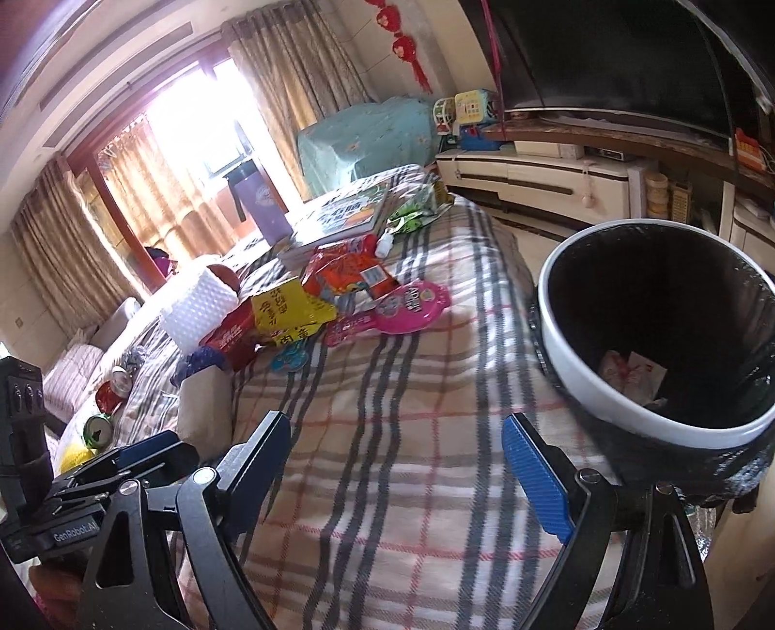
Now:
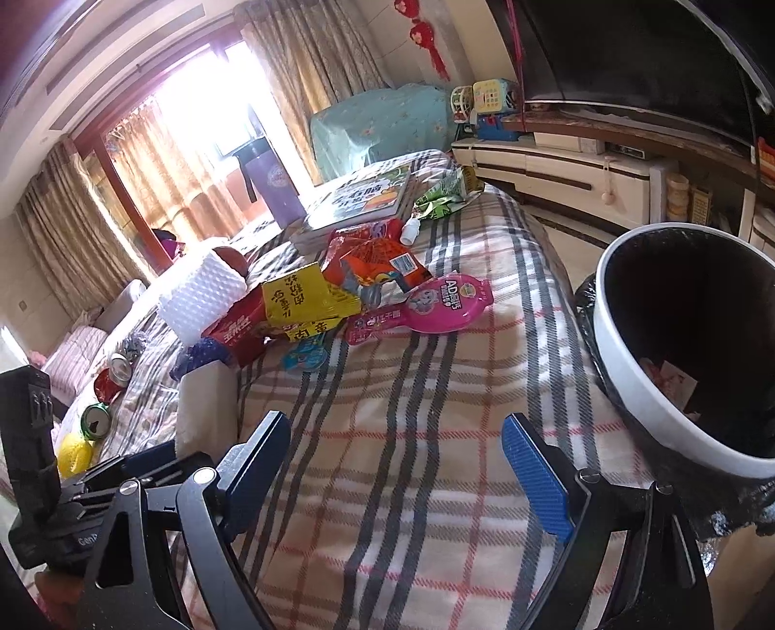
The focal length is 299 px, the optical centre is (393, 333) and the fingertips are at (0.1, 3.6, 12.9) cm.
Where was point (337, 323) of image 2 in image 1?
[317, 329]
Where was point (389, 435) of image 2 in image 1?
[360, 421]
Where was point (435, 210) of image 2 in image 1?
[407, 224]
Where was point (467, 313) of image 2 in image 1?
[427, 314]
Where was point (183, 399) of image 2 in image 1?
[183, 401]
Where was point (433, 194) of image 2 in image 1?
[405, 209]
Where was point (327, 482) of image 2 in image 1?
[307, 462]
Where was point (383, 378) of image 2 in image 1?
[355, 374]
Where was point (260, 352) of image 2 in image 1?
[251, 358]
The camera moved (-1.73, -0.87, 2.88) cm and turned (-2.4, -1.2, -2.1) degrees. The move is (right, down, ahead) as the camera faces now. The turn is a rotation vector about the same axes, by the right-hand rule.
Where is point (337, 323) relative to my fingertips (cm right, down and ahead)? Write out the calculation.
Same point in image 1: (317, 329)
Lens distortion: too large to triangulate
Estimated depth ≈ 20.8 cm
Right of the camera = (x - centre x) · depth / focal length = (337 - 393) · 20.8 / 299 = -3.9 cm
Down from the camera = (y - centre y) · depth / focal length = (323 - 333) · 20.8 / 299 = -0.7 cm
Offset = (right, down, depth) - fingertips = (-3.9, -0.7, 20.8) - (0.1, 3.6, 12.9) = (-4.0, -4.3, 7.9) cm
If I closed now, would that point be between the fingertips? no
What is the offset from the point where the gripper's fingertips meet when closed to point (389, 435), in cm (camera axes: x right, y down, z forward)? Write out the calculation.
Same point in image 1: (360, 421)
Lens distortion: small
Without the rotation = (360, 421) rotated by (2.4, 1.2, 2.1) degrees = (364, 406)
Parallax in y = 406 - 435 = -29 px
Pixels from centre = 406 - 333 = 73 px
Depth = (focal length · move down - pixels from centre · move ahead) / parallax = (299 · (-0.87) - 73 · 2.88) / (-29) = (-260.13 - 210.24) / (-29) = -470.37 / (-29) = 16.2 cm
Right of the camera ≈ -0.2 cm
Down from the camera ≈ 5.8 cm
Offset = (right, down, depth) - fingertips = (-0.2, 5.8, 16.2) - (0.1, 3.6, 12.9) = (-0.3, 2.2, 3.3) cm
If I closed now, would that point be between the fingertips? no
